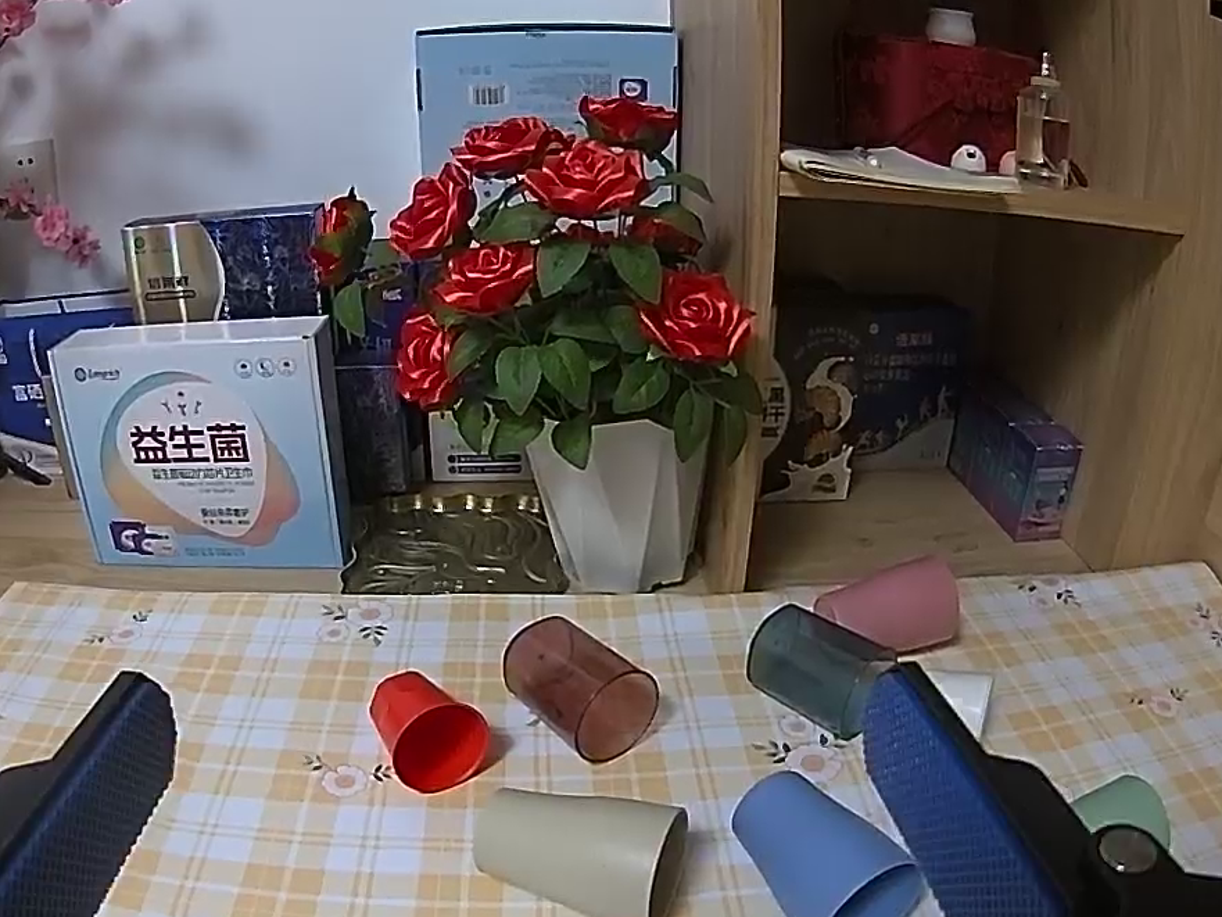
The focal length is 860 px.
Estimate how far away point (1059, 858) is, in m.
0.07
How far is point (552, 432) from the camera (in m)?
0.65
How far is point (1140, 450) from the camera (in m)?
0.67
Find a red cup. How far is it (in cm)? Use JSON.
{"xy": [437, 735], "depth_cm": 54.6}
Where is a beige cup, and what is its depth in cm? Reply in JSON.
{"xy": [599, 855], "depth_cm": 39.9}
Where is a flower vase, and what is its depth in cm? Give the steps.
Pixel: (623, 516)
Endpoints: (548, 520), (699, 495)
Span in pixels = √((699 − 548)² + (520 − 495)²) = 153 px
True span ≈ 13.3 cm
Distance from the camera = focal length × true span / span in pixels = 860 × 13.3 / 153 = 74.8 cm
